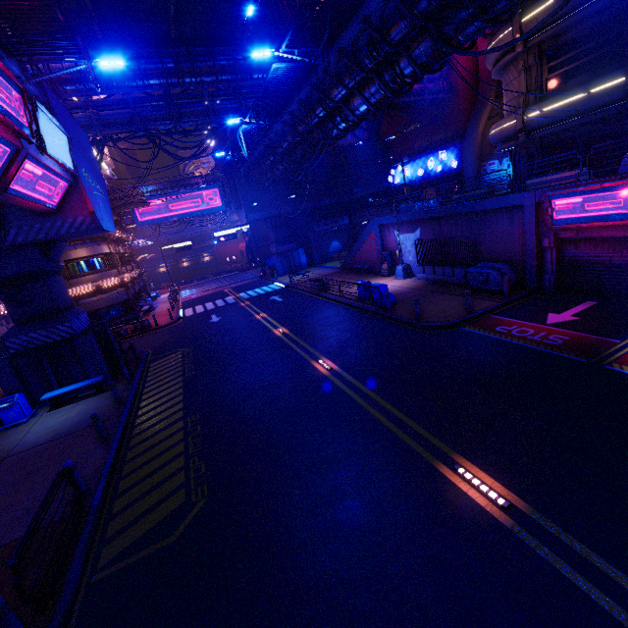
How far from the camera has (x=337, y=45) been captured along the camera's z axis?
13.1m

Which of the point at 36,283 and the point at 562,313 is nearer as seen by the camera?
the point at 562,313

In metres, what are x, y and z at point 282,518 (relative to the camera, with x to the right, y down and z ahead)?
(-0.67, 4.32, 6.63)

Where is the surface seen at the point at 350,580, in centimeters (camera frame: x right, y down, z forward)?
(61, 443, 523)

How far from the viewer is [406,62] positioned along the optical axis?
1284 centimetres

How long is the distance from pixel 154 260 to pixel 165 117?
5566 cm

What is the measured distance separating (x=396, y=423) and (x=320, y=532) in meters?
3.56

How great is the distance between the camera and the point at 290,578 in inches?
215

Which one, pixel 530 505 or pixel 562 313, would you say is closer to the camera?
pixel 530 505

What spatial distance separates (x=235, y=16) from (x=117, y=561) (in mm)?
28056

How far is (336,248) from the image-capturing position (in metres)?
41.4

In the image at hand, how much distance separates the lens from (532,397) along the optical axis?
27.7 feet

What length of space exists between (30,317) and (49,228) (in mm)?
4503

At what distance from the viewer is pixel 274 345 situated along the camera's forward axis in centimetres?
1666

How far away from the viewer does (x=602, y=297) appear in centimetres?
1338

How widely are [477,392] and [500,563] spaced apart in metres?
4.90

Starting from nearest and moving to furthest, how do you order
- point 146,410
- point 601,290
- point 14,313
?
point 146,410 < point 601,290 < point 14,313

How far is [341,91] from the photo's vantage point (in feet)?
51.5

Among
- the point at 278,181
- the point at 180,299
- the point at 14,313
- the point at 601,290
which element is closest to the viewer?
the point at 601,290

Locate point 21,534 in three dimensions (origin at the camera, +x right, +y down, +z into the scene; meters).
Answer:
(-7.07, 5.32, 7.58)

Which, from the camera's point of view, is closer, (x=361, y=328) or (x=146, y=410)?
(x=146, y=410)

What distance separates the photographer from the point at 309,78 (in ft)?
51.7

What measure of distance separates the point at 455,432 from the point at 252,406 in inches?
262
